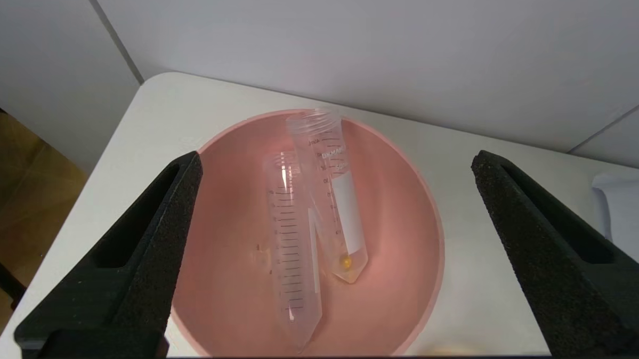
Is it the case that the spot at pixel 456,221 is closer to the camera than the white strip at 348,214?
Nope
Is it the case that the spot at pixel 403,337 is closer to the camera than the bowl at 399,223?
Yep
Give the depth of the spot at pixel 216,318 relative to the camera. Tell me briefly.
The camera sees the spot at pixel 216,318 at a depth of 18.9 centimetres.
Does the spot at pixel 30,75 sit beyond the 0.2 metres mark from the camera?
Yep
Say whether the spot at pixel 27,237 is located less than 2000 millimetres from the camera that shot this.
Yep
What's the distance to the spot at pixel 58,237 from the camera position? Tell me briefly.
From the viewpoint of this photo, the spot at pixel 58,237 is 24.6 centimetres away.
